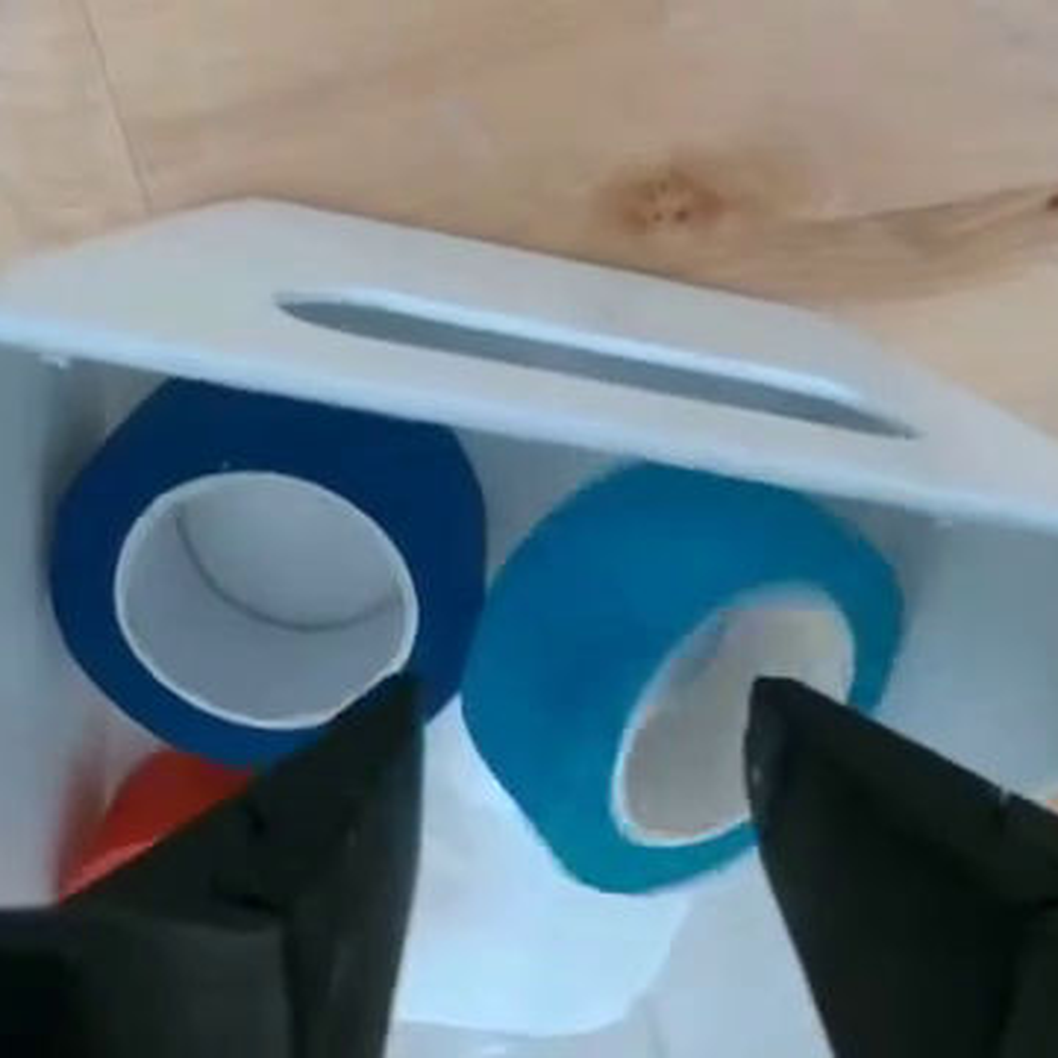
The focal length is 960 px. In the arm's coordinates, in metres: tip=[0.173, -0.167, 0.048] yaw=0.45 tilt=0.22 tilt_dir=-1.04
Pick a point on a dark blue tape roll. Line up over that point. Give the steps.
Dark blue tape roll: at (271, 574)
Spot straight below the gripper: (570, 652)
Gap right in the image ≈ -0.047 m
Gap up in the image ≈ -0.016 m (measured parallel to the ground, though from here the point appears above the landing spot)
Image right, in the arm's axes = (cos(yaw), sin(yaw)) = (cos(0.45), sin(0.45)) = (0.900, 0.435)
Image up, in the arm's axes = (-sin(yaw), cos(yaw)) = (-0.435, 0.900)
Move = gap right × image right + gap up × image up = -0.047 × (0.900, 0.435) + (-0.016) × (-0.435, 0.900) = (-0.035, -0.035) m
New position = tip + move = (0.173, -0.167) + (-0.035, -0.035) = (0.138, -0.202) m
Length of the move = √((-0.035)² + (-0.035)²) = 0.049 m
Lined up to begin with (within 0.02 m)? 0.049 ≥ 0.02, so no
